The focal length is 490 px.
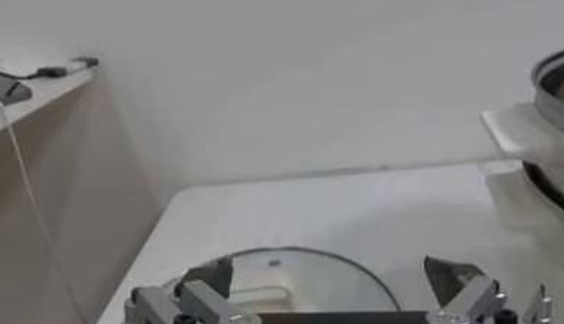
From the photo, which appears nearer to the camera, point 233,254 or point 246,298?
point 246,298

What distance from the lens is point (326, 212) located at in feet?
2.154

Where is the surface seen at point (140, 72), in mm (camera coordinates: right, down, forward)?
(-210, -133, 729)

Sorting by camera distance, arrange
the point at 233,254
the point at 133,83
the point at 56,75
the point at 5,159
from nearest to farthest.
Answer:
the point at 233,254, the point at 56,75, the point at 133,83, the point at 5,159

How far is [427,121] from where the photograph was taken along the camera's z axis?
71.4 cm

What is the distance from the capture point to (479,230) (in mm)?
567

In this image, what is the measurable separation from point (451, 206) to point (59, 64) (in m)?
0.601

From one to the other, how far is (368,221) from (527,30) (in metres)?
0.345

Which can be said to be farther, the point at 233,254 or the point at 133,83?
the point at 133,83

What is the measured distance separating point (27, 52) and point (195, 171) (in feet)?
0.999

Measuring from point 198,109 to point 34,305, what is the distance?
516 mm

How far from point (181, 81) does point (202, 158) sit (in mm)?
125

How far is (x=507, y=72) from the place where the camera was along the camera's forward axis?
2.204ft

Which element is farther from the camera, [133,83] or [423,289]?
[133,83]

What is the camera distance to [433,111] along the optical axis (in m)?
0.706

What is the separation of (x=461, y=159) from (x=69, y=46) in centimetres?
61.3

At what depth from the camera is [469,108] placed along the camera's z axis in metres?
0.699

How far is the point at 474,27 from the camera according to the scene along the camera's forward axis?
25.66 inches

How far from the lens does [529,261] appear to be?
1.656ft

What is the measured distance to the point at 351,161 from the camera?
0.751m

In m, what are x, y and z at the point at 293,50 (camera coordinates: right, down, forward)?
(0.018, -0.159, 0.692)

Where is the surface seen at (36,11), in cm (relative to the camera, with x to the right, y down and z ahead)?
(-35.4, -21.8, 70.7)

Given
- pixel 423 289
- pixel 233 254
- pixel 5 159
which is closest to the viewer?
pixel 423 289
